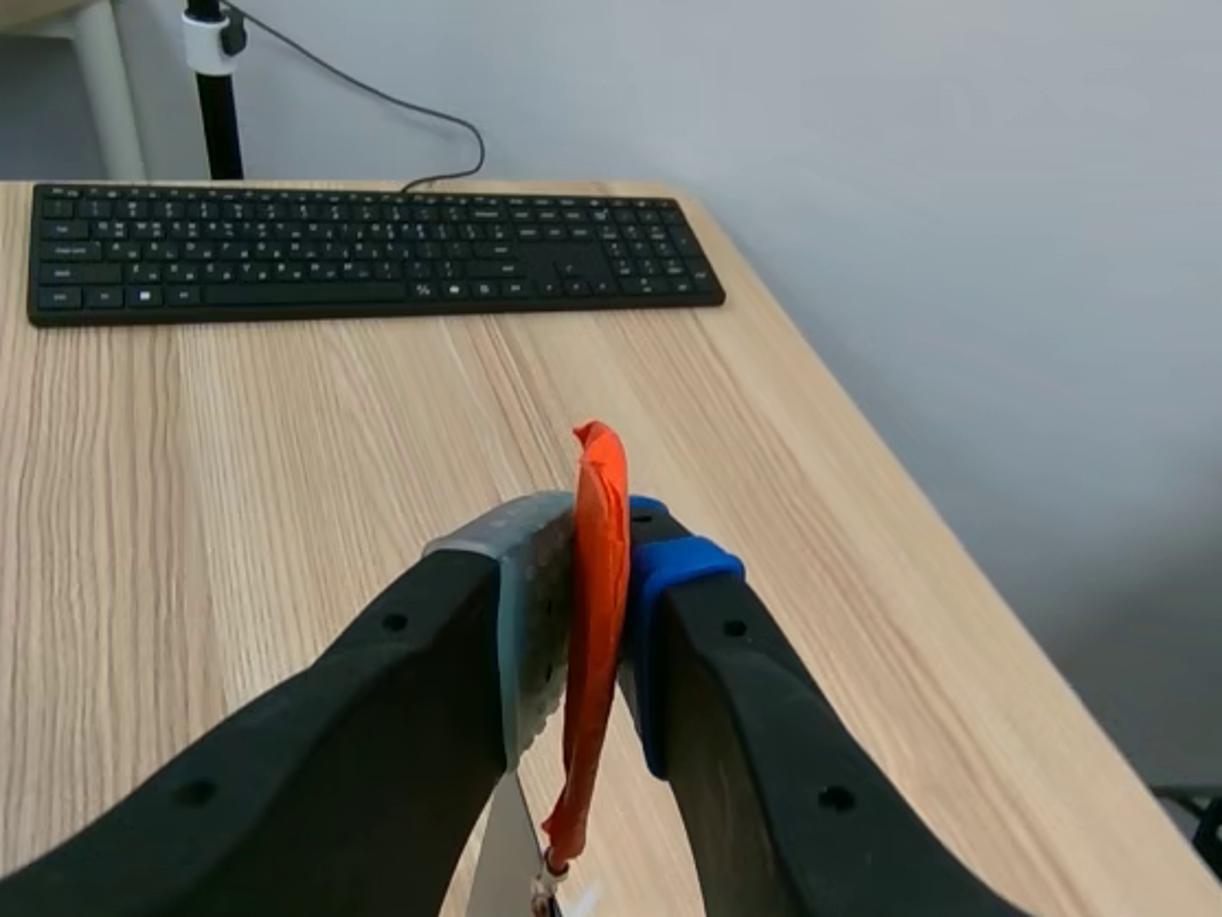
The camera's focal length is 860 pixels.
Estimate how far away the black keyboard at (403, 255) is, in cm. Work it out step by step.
Physical size ≈ 40.6 cm
Edge pixels: (31, 255), (703, 255)
Size in the image = 703 − 31 = 672 px
Distance = focal length × physical size / size in the image = 860 × 40.6 / 672 = 52.0 cm
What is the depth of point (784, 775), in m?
0.068
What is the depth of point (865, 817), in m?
0.064
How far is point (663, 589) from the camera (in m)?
0.100
